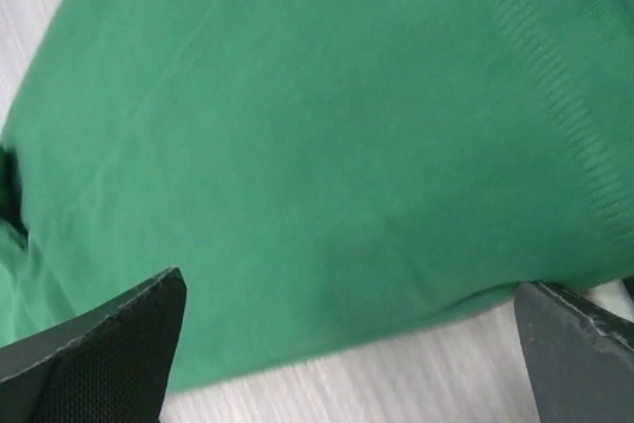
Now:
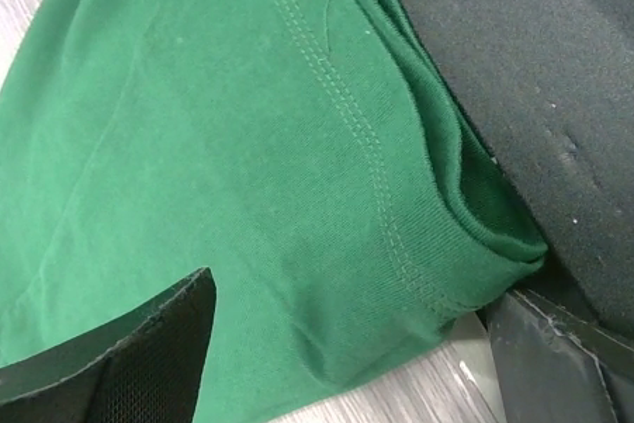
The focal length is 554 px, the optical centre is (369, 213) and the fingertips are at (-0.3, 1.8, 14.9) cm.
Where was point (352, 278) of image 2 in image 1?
[486, 204]
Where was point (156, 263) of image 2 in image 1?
[238, 178]
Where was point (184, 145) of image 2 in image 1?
[293, 50]
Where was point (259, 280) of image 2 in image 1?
[362, 201]
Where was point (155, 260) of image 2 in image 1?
[237, 175]
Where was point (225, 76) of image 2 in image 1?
out of view
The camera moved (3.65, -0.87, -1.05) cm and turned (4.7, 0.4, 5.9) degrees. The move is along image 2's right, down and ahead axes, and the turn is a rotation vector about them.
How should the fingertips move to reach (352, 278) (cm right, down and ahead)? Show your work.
Match in image 1: (486, 204)
Lens distortion: small
Corrected for the turn = (486, 204) rotated by (-4.7, -0.4, -5.9) degrees = (483, 238)
Parallax in x = 483 − 352 = 131 px
Pixels from centre = 483 − 369 = 114 px
Depth = (focal length × move right − pixels from centre × move ahead) / parallax = (554 × 3.65 − 114 × (-1.05)) / 131 = (2022.1 − (-119.7)) / 131 = 2141.8 / 131 = 16.3 cm
Right of the camera = (x − centre x) × depth / focal length = (352 − 369) × 16.3 / 554 = -0.5 cm
Down from the camera = (y − centre y) × depth / focal length = (278 − 213) × 16.3 / 554 = 1.9 cm
From the fingertips = (right, down, depth) − fingertips = (-0.5, 1.9, 16.3) − (-0.3, 1.8, 14.9) = (-0.2, 0.1, 1.4) cm
Would the fingertips close on that exact spot? maybe
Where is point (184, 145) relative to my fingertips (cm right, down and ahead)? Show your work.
Match in image 1: (293, 50)
Lens distortion: small
Corrected for the turn = (293, 50) rotated by (-4.7, -0.4, -5.9) degrees = (277, 107)
Parallax in x = 277 − 184 = 93 px
Pixels from centre = 277 − 369 = -92 px
Depth = (focal length × move right − pixels from centre × move ahead) / parallax = (554 × 3.65 − (-92) × (-1.05)) / 93 = (2022.1 − 96.6) / 93 = 1925.5 / 93 = 20.7 cm
Right of the camera = (x − centre x) × depth / focal length = (184 − 369) × 20.7 / 554 = -6.9 cm
Down from the camera = (y − centre y) × depth / focal length = (145 − 213) × 20.7 / 554 = -2.5 cm
From the fingertips = (right, down, depth) − fingertips = (-6.9, -2.5, 20.7) − (-0.3, 1.8, 14.9) = (-6.6, -4.3, 5.8) cm
Would the fingertips close on that exact spot? no
